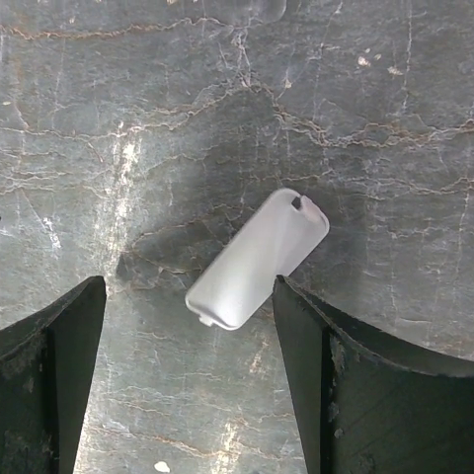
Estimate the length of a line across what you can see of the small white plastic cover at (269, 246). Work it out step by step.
Actual span ≈ 6.4 cm
Edge pixels: (203, 321), (310, 201)
Span in pixels = √((310 - 203)² + (321 - 201)²) = 161 px
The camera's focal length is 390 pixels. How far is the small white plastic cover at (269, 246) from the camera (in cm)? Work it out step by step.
Distance from the camera = focal length × actual span / span in pixels = 390 × 6.4 / 161 = 15.5 cm
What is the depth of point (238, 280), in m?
0.151
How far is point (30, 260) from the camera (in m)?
0.168
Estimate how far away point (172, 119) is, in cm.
14.3
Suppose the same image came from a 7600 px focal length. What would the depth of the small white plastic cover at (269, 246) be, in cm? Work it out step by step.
Distance from the camera = focal length × actual span / span in pixels = 7600 × 6.4 / 161 = 302.1 cm
